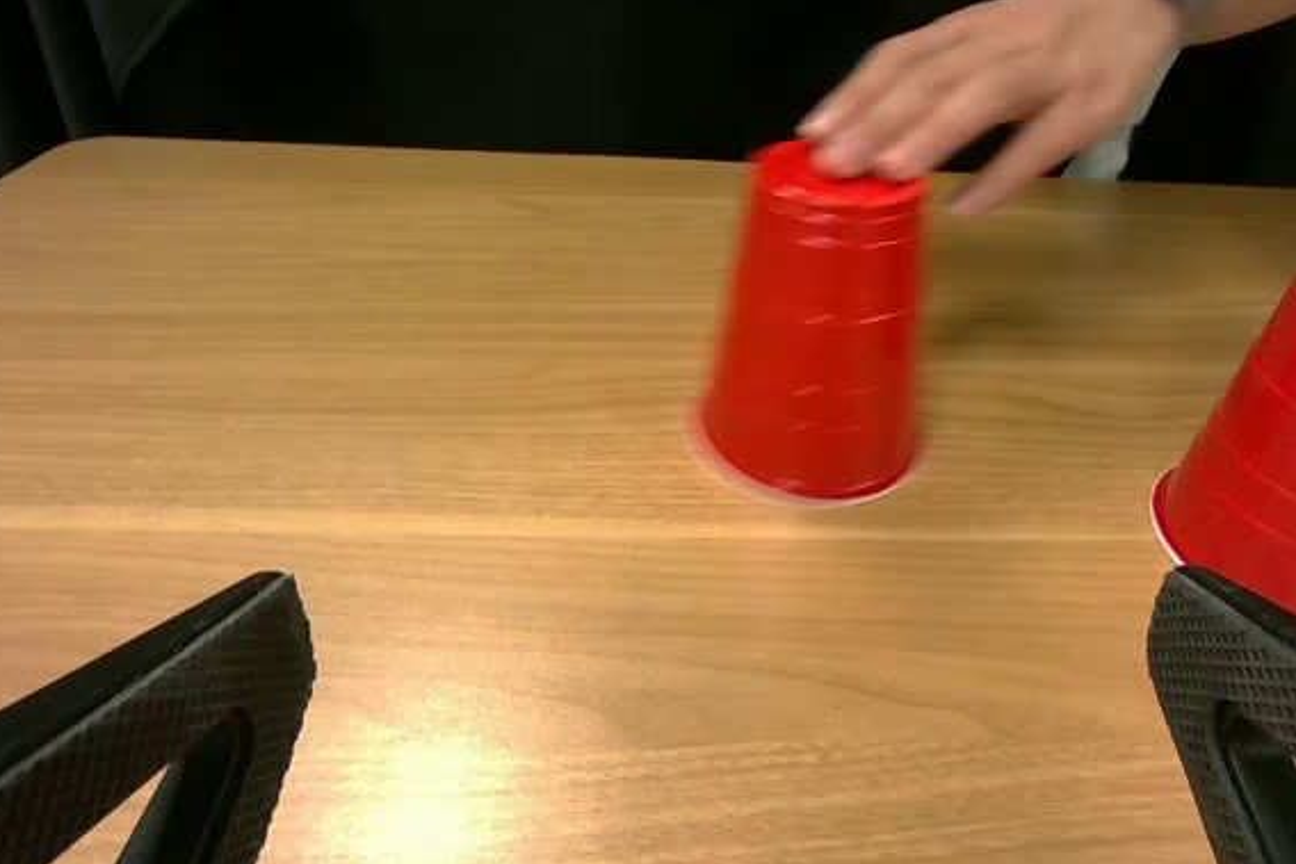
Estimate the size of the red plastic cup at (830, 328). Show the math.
True size ≈ 12.0 cm
Endpoints: (793, 498), (863, 179)
Size in the image = sqrt((863 - 793)^2 + (498 - 179)^2) = 327 px
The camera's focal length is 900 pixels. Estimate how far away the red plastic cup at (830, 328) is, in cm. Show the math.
Distance from the camera = focal length * true size / size in the image = 900 * 12.0 / 327 = 33.0 cm
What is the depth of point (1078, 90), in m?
0.343
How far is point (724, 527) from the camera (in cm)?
31.8
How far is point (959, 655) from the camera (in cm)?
27.7
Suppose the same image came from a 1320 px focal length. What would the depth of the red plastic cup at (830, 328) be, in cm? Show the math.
Distance from the camera = focal length * true size / size in the image = 1320 * 12.0 / 327 = 48.4 cm
